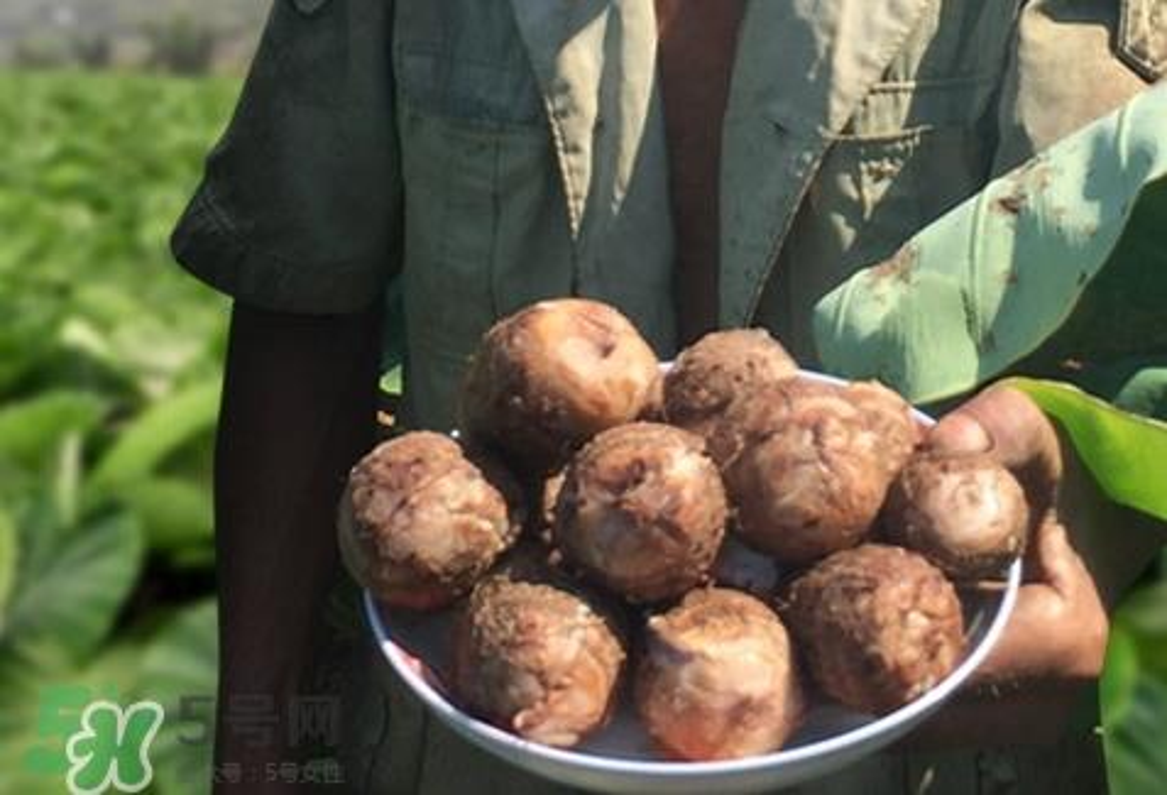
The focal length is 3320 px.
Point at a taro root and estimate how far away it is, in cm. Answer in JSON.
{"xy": [556, 380], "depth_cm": 112.3}
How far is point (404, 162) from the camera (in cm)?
137.9
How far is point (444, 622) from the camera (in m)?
1.142
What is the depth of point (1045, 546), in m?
1.141
